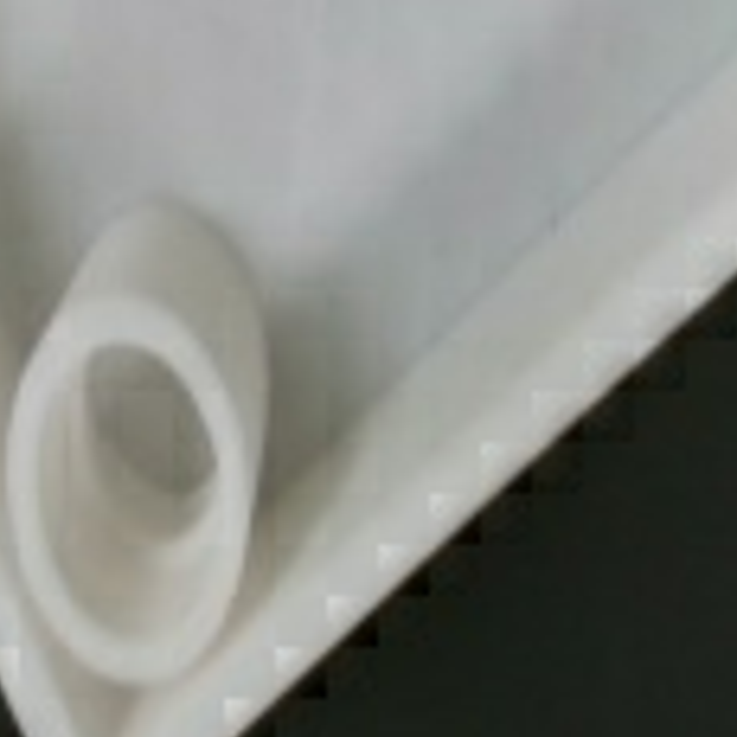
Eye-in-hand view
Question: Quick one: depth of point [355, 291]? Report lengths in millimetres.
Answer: About 161 mm.

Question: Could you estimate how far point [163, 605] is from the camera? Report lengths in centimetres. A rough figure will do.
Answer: About 15 cm.

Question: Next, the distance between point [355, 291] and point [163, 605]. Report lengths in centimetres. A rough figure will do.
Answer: About 4 cm.

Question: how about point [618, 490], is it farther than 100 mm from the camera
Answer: Yep.

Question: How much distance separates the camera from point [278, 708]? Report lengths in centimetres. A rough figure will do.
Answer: About 18 cm.

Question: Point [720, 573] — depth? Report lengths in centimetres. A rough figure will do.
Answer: About 17 cm.

